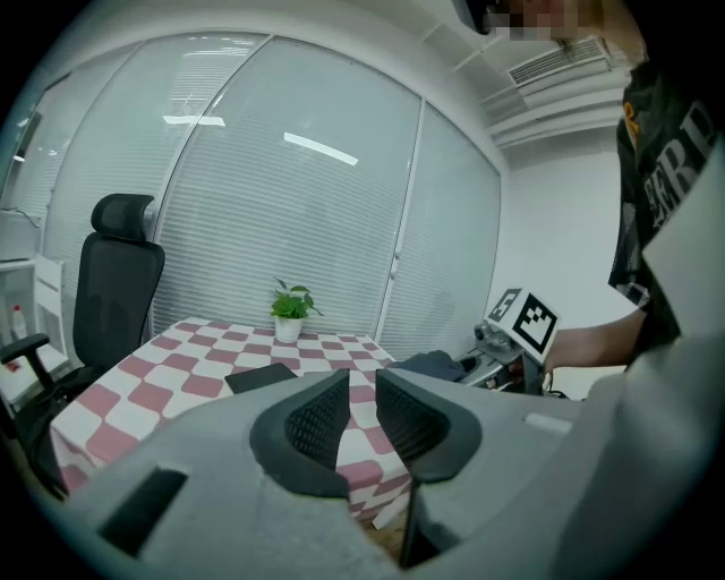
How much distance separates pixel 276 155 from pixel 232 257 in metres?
0.467

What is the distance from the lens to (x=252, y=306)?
627 mm

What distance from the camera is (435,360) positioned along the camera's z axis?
19.3 cm

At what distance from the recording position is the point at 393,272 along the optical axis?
857 mm

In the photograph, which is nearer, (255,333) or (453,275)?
(255,333)

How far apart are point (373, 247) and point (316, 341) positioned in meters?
0.498

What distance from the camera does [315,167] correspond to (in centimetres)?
64.6

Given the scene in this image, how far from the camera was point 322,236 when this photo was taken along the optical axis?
2.319 ft

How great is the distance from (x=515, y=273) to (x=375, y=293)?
1.295 meters

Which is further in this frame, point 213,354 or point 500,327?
point 213,354

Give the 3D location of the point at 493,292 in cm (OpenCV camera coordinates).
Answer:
(115.3, 4.5, 129.9)

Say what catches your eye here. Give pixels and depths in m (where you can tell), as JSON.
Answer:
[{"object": "black office chair", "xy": [113, 295]}, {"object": "small potted plant", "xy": [291, 304], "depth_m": 0.581}]

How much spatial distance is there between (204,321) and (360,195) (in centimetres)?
85.5

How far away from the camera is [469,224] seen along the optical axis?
1.095 metres

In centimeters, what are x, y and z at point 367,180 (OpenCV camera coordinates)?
(2.2, -52.1, 74.9)

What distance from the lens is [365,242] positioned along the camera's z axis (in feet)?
2.593

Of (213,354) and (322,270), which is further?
(322,270)

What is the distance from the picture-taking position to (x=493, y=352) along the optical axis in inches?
6.86
